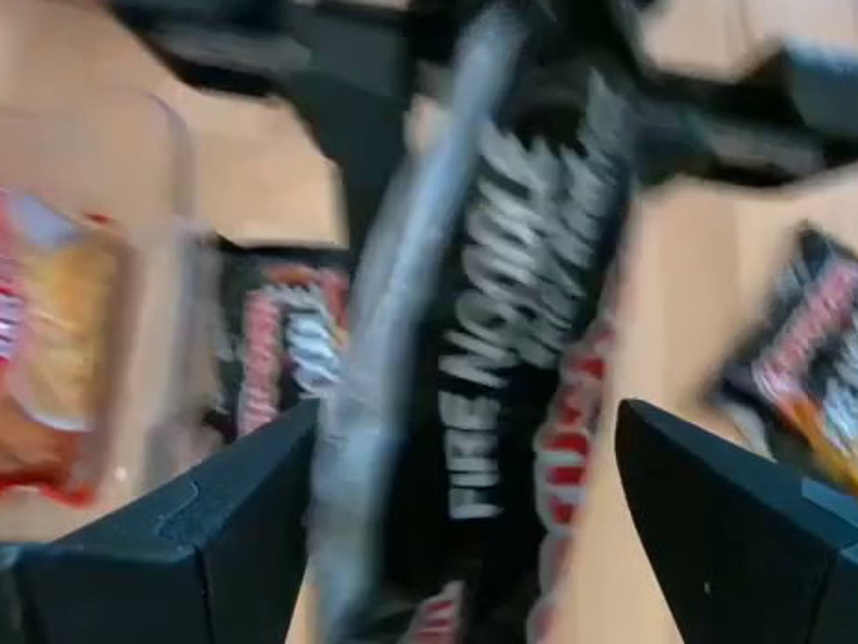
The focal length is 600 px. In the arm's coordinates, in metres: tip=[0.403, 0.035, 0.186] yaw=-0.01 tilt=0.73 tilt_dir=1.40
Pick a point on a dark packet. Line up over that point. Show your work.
Dark packet: at (855, 374)
Spot straight below the gripper: (385, 498)
Gap right in the image ≈ 0.234 m
Gap up in the image ≈ 0.057 m
Image right, in the arm's axes = (cos(yaw), sin(yaw)) = (cos(-0.01), sin(-0.01)) = (1.000, -0.010)
Image up, in the arm's axes = (-sin(yaw), cos(yaw)) = (0.010, 1.000)
Move = gap right * image right + gap up * image up = 0.234 * (1.000, -0.010) + 0.057 * (0.010, 1.000) = (0.235, 0.055) m
Goal = tip + move = (0.403, 0.035) + (0.235, 0.055) = (0.638, 0.090) m
Length of the move = sqrt(0.235^2 + 0.055^2) = 0.241 m
Lined up to begin with (within 0.02 m)? 0.241 >= 0.02, so no
